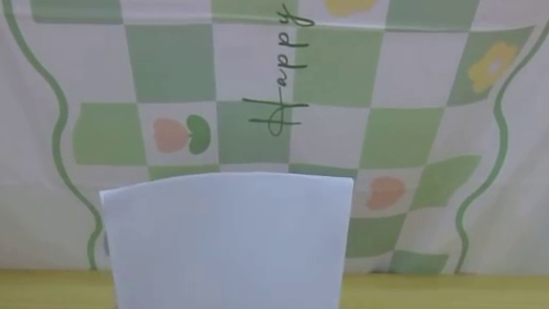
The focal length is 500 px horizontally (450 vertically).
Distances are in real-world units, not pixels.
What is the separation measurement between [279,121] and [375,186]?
15.2 centimetres

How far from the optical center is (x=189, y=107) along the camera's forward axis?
0.57 metres

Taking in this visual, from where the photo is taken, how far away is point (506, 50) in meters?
0.55

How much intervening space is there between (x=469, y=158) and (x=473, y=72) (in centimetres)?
12.8

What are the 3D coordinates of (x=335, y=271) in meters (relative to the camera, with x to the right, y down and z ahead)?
(0.055, 0.115, 0.435)

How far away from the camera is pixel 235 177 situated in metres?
0.39

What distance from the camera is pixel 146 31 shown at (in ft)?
1.72

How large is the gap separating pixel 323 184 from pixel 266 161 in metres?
0.21

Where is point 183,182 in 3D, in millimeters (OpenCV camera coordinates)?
(-68, 24, 379)

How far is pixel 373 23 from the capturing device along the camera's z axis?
0.51 m

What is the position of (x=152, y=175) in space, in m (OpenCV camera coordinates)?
(-0.147, 0.028, 0.608)

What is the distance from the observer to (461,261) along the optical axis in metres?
0.72

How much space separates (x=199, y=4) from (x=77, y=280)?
44.1 cm

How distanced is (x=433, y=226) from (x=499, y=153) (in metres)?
0.14

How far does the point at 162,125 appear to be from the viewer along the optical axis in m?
0.58

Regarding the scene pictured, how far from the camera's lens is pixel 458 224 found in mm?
683

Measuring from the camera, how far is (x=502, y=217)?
2.223ft
